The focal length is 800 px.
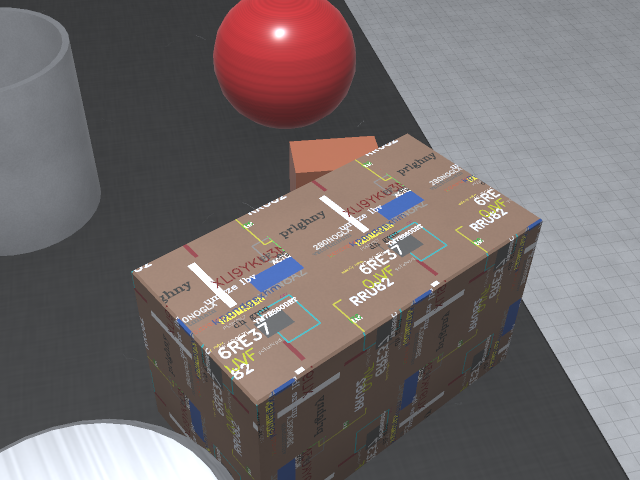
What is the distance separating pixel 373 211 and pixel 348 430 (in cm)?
7.8

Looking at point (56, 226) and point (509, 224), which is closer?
point (509, 224)

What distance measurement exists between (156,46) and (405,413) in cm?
33.4

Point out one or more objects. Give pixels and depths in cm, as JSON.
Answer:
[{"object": "box", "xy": [335, 313], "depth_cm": 25.3}]

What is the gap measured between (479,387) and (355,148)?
0.14 m

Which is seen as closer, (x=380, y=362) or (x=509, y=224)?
(x=380, y=362)

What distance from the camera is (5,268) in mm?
377

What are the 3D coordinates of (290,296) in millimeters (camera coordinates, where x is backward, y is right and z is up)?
(-258, -9, -18)

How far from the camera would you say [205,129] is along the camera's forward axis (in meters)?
0.46

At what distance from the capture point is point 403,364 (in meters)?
0.28

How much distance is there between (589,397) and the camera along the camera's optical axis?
1.30 metres

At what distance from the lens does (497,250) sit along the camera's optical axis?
10.93 inches

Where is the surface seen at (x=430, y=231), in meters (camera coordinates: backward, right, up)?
(-0.283, 0.039, 0.003)

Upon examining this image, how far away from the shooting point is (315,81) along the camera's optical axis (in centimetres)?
42.2

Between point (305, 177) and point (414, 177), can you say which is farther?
point (305, 177)

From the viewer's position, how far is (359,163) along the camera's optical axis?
0.31m

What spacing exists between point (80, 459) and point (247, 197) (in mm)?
253

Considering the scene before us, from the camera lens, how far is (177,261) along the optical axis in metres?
0.27
